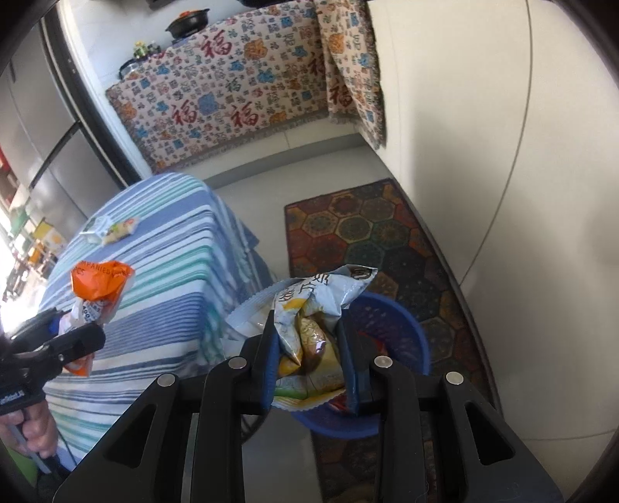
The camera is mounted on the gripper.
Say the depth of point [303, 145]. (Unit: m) ~1.081 m
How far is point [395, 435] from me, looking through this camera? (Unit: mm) ~44 mm
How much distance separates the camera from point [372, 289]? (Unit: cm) ~68.9 cm
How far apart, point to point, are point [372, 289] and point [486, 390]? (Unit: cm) ~47.0 cm
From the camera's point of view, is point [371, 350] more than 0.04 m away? yes
